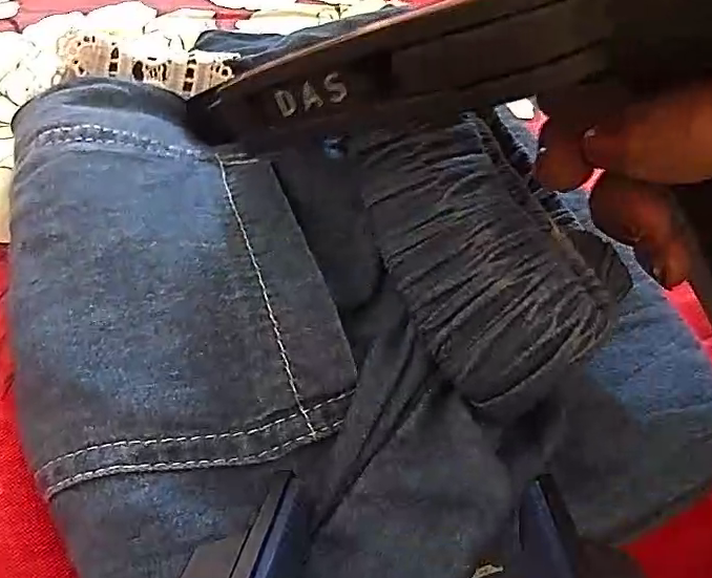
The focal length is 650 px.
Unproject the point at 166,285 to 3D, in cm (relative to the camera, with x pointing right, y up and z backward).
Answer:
(-4.1, 0.1, -13.5)

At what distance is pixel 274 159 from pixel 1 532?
0.363 ft

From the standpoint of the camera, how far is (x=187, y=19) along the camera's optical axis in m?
0.295

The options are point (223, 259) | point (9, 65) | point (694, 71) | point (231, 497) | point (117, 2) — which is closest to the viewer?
point (694, 71)

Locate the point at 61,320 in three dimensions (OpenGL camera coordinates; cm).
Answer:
(-6.3, -0.6, -12.8)

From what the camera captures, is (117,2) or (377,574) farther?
(117,2)

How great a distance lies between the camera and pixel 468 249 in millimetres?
140

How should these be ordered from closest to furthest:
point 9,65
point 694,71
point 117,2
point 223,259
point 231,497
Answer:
point 694,71
point 231,497
point 223,259
point 9,65
point 117,2

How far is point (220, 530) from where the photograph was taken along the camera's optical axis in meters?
0.113

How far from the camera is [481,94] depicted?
10.8 centimetres

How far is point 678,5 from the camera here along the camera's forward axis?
0.089 meters

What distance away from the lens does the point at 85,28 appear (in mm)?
275

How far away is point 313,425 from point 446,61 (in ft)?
0.246

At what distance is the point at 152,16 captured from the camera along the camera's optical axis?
0.291 m

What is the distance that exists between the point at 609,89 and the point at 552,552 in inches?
3.20

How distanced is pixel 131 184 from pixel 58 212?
0.063 feet

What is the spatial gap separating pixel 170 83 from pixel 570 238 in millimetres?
134

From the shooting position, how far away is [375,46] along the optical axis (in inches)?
4.40

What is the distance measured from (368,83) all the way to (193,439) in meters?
0.075

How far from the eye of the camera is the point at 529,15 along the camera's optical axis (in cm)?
9.8

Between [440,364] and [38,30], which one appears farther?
[38,30]

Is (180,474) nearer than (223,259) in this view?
Yes

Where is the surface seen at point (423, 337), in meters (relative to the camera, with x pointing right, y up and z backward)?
(0.014, -0.010, -0.136)
